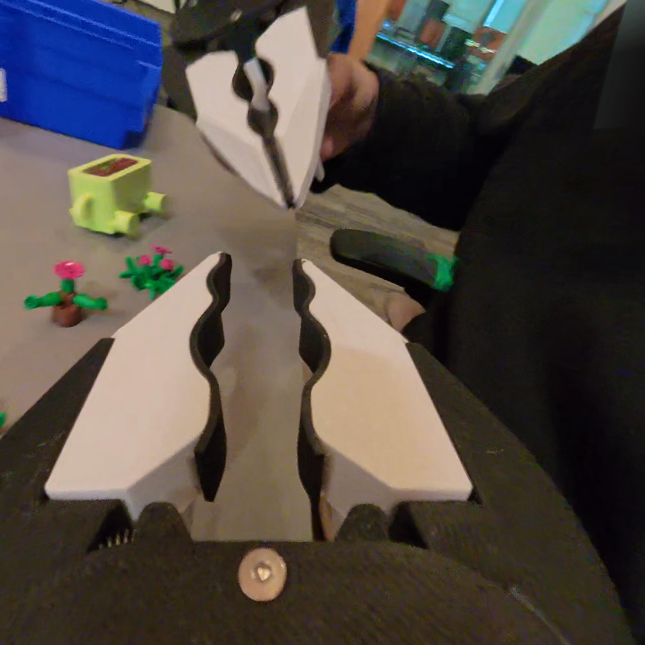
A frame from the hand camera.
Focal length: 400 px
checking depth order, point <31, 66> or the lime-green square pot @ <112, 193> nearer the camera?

The lime-green square pot @ <112, 193>

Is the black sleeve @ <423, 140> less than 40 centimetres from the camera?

Yes

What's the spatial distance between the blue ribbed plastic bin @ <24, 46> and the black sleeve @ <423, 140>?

Approximately 35.8 centimetres

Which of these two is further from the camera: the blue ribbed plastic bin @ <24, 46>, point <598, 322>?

The blue ribbed plastic bin @ <24, 46>

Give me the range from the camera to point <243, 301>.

Approximately 29.8 centimetres

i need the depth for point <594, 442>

Approximately 20.8 centimetres

